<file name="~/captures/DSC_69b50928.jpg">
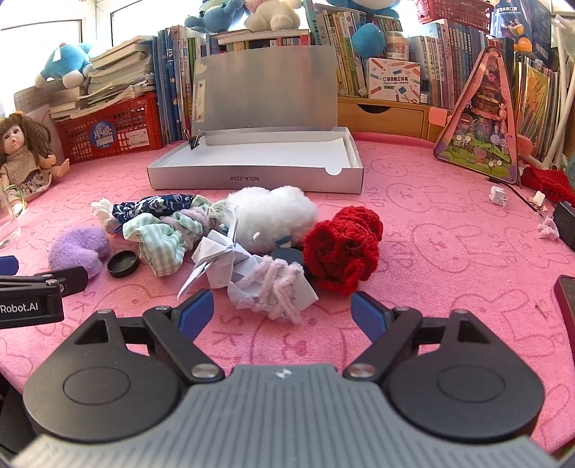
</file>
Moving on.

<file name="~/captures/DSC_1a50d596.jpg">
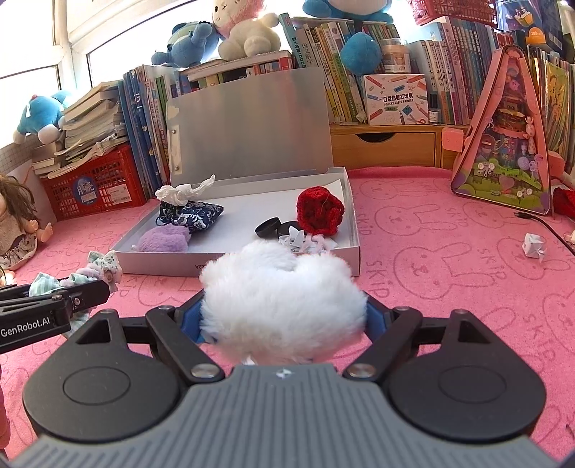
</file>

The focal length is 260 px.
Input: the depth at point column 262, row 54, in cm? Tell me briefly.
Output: Its depth is about 41.6 cm.
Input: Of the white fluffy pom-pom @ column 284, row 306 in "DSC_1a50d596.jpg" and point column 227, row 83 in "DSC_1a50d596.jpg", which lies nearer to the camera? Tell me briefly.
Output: Pretty sure it's the white fluffy pom-pom @ column 284, row 306 in "DSC_1a50d596.jpg".
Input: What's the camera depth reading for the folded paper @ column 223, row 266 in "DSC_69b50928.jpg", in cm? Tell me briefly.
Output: 17.4 cm from the camera.
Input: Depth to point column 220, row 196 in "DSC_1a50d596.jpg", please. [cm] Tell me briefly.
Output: About 47.2 cm from the camera.
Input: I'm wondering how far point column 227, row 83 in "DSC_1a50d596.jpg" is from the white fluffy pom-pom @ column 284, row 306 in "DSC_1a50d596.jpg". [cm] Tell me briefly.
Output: 46.8 cm
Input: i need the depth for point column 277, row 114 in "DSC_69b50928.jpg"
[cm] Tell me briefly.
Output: It's roughly 52.2 cm from the lens.
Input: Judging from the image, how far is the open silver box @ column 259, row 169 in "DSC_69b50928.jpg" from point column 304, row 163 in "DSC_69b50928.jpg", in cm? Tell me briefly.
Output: It's about 10.9 cm.
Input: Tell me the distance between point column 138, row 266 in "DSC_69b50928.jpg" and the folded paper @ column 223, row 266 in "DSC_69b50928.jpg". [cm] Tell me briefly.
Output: The distance is about 10.9 cm.
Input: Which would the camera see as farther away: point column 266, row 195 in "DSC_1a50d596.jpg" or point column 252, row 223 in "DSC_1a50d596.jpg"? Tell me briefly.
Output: That's point column 266, row 195 in "DSC_1a50d596.jpg".
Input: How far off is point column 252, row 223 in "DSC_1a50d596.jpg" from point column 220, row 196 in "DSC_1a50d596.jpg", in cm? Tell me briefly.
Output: About 13.8 cm apart.
